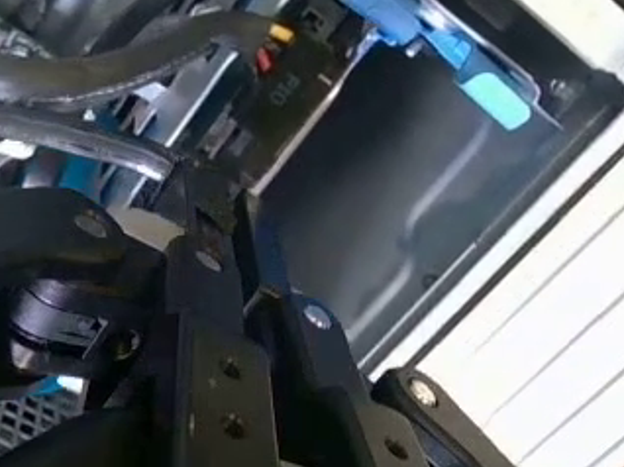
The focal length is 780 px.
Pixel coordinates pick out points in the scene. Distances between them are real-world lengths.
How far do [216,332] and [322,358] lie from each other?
22 millimetres

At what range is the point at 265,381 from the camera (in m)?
0.093

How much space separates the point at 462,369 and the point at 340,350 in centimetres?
31.2

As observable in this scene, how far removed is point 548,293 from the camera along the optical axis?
1.317 feet

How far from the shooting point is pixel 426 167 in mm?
221

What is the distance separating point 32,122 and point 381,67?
0.152m

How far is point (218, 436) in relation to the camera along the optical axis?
0.079 m

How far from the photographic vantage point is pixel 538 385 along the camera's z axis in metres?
0.432

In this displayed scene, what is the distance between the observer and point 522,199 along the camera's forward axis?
179mm

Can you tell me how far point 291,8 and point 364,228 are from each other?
8.6cm

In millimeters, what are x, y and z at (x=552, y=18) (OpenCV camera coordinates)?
(44, -40, 152)

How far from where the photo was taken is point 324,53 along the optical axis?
15.4cm

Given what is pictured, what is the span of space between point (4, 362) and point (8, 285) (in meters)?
0.012

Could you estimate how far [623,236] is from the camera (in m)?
0.393

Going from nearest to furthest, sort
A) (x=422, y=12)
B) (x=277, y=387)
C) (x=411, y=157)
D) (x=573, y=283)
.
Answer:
(x=277, y=387) < (x=422, y=12) < (x=411, y=157) < (x=573, y=283)

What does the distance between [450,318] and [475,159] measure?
0.046 metres

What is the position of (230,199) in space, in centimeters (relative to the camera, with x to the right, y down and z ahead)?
(-1.5, -0.6, 14.4)

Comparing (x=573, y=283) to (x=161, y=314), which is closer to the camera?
(x=161, y=314)

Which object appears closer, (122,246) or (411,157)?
(122,246)

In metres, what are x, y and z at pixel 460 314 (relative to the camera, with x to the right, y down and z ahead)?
(0.033, 0.019, 0.183)

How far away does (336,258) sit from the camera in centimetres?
23.0

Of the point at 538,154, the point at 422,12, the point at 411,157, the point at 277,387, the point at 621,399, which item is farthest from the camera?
the point at 621,399

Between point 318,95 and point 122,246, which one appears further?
point 318,95
